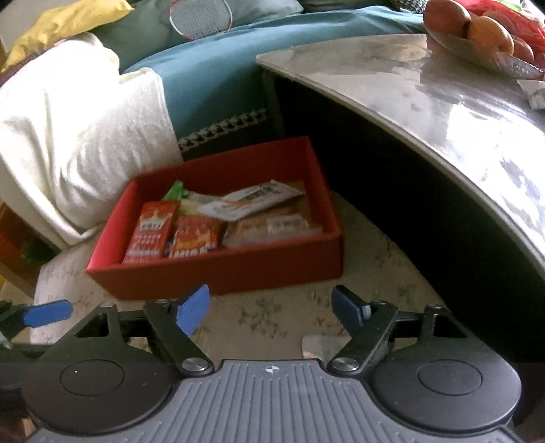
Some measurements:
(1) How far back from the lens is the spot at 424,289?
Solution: 23.6 cm
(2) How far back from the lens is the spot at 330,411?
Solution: 4.2 cm
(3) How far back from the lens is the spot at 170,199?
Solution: 36.4 cm
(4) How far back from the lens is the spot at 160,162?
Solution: 36.6 cm
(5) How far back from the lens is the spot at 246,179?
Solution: 38.3 cm
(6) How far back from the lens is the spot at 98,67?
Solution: 42.0 cm
